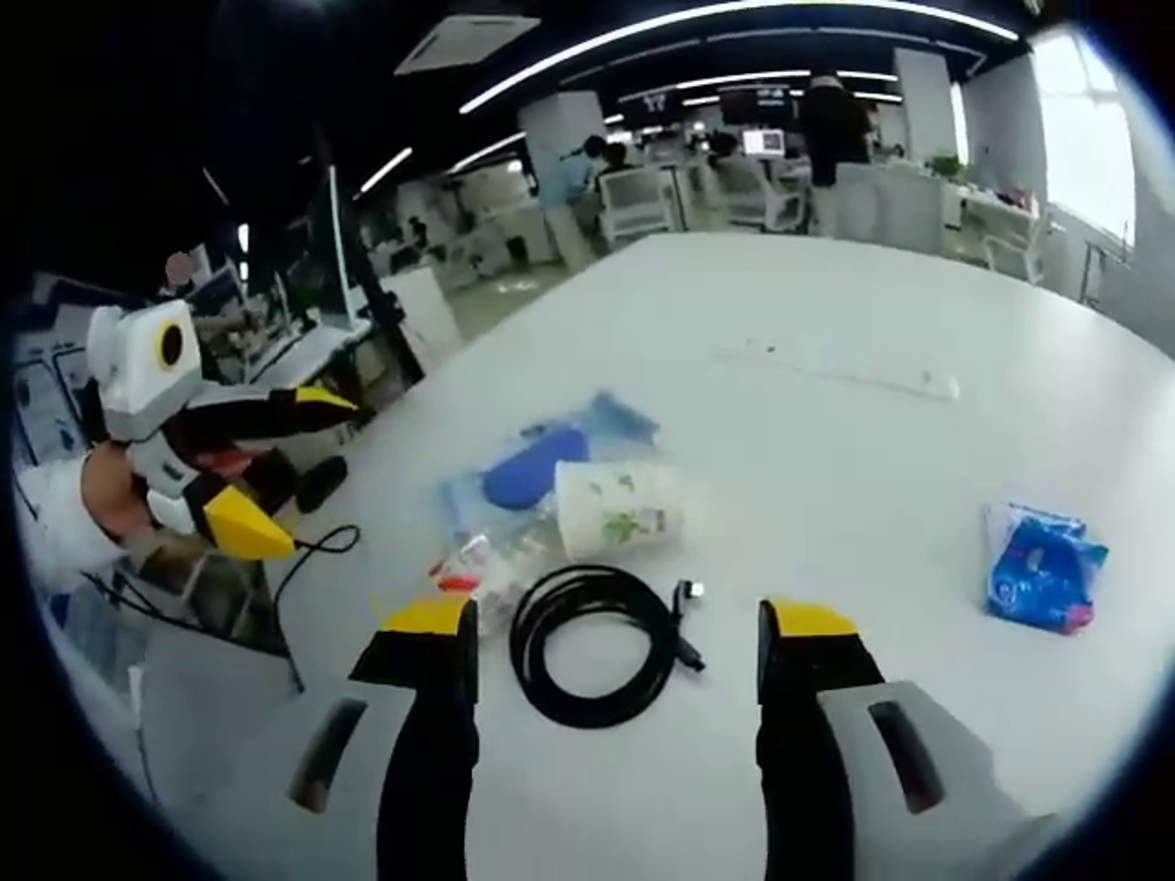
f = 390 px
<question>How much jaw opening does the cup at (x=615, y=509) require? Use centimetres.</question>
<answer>About 8.2 centimetres.</answer>
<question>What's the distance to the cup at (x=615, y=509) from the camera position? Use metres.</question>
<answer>0.242 metres or so.</answer>
